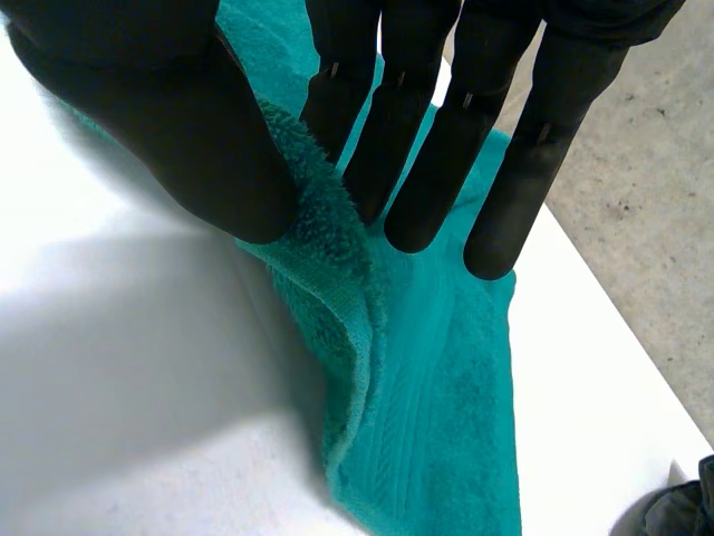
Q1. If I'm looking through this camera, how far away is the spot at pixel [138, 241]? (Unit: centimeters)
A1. About 15.0 cm.

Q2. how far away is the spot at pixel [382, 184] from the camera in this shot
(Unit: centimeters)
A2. About 13.7 cm.

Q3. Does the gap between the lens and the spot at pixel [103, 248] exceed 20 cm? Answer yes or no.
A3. No.

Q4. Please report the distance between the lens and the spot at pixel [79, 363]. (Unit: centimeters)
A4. About 11.9 cm.

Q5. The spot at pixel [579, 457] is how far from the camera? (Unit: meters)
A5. About 0.276 m.

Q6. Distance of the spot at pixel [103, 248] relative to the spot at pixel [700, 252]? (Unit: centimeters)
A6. About 61.0 cm.

